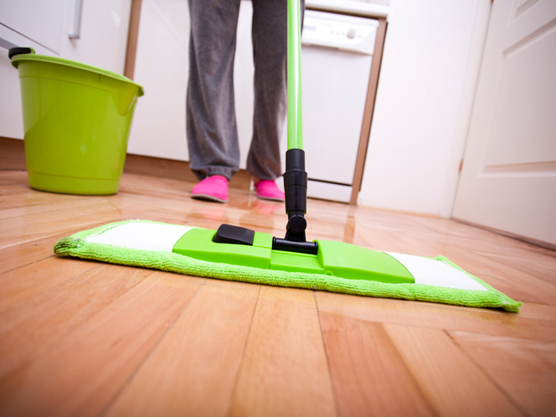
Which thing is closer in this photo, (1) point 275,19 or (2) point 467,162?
(1) point 275,19

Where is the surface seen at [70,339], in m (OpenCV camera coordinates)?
(-0.14, 0.09, 0.20)

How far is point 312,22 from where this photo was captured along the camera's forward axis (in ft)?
4.98

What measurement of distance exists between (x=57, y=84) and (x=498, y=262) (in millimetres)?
1040

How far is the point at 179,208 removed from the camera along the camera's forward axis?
0.77 m

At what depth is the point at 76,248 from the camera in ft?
1.13

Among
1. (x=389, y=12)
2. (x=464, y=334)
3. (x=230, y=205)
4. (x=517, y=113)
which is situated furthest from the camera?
(x=389, y=12)

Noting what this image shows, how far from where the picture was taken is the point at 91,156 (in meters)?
0.77

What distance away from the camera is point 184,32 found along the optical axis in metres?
1.51

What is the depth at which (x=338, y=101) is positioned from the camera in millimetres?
1598

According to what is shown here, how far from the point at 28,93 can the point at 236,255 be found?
706 mm

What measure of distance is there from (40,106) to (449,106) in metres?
1.69

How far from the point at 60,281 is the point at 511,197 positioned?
4.59ft

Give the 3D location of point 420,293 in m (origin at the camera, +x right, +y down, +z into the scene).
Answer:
(0.16, 0.09, 0.35)

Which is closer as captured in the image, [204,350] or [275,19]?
[204,350]

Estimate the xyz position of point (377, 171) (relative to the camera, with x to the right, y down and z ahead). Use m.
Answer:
(0.52, -0.19, 1.65)

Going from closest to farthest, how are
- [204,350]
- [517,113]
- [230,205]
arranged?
1. [204,350]
2. [230,205]
3. [517,113]

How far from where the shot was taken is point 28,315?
22 centimetres

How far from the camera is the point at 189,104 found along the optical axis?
102cm

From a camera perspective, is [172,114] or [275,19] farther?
[172,114]

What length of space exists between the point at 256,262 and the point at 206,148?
740mm

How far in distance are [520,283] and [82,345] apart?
60cm

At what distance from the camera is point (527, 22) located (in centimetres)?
126
